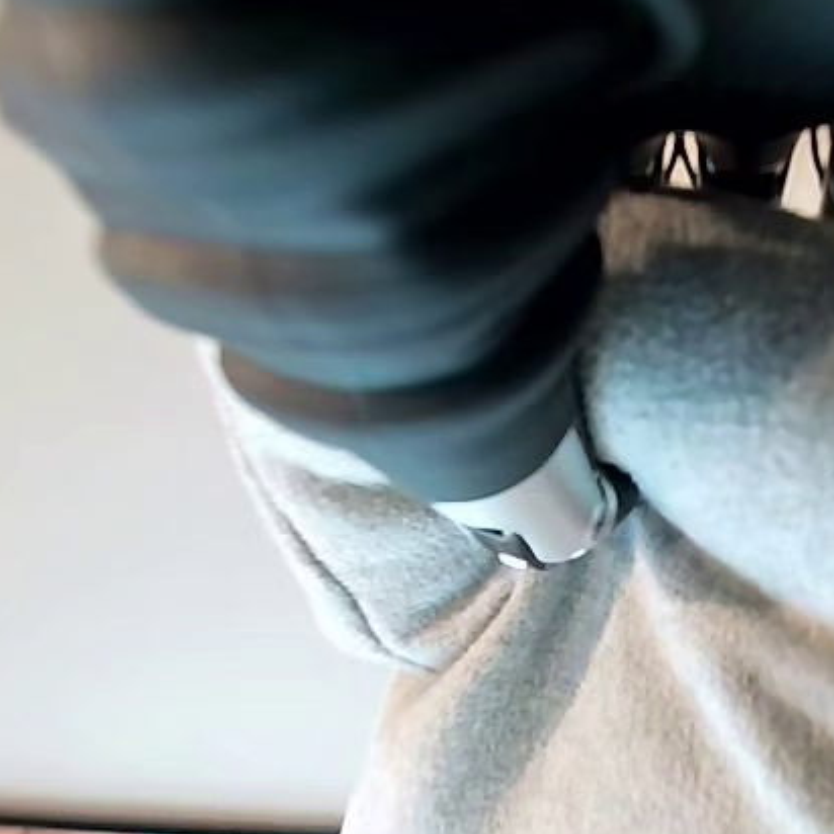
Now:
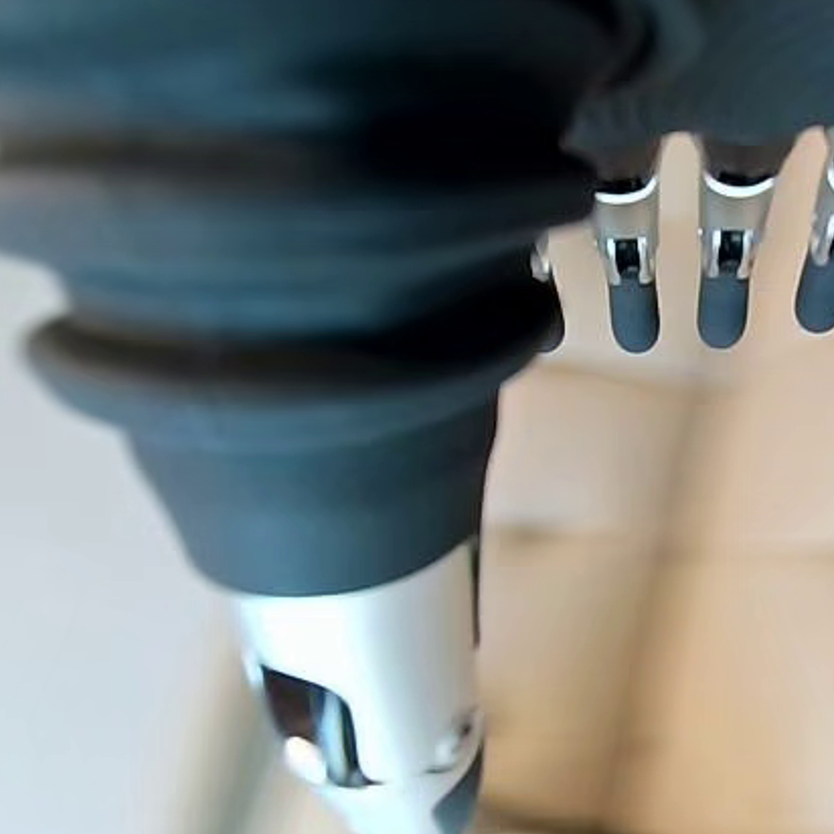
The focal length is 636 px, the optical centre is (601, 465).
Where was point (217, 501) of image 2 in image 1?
on the gripper
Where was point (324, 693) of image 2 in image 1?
on the gripper
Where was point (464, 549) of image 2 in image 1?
on the gripper
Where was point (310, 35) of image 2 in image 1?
on the gripper
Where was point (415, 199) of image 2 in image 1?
on the gripper
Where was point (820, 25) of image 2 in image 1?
on the gripper
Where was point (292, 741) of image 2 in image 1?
on the gripper
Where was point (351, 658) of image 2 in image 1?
on the gripper
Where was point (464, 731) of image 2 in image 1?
on the gripper
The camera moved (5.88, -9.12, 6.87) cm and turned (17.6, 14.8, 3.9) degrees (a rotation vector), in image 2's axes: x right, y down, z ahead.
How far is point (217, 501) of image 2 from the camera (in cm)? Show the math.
Match in image 1: it moves with the camera, so can't triangulate
Estimated depth ≈ 6.2 cm
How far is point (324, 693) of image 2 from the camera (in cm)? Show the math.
Match in image 1: it moves with the camera, so can't triangulate
Estimated depth ≈ 7.6 cm
